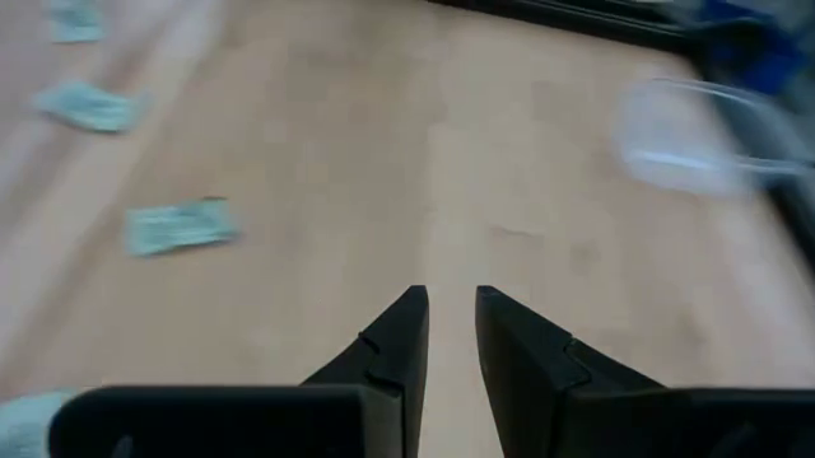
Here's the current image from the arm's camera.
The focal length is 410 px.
> For lining up with the pale green packet at (166, 228), which lateral direction is correct for the gripper?
left
> Does the claw lie to the right of the pale mint-green packet at (92, 108) here? True or false?
true
> To get the pale mint-green packet at (92, 108) onto the pale green packet at (166, 228), is the required image direction down or up?
down
> Quick check: if the gripper pushes 30 centimetres straight ahead, do the fingertips go beyond the pale green packet at (166, 228)? True or false?
true
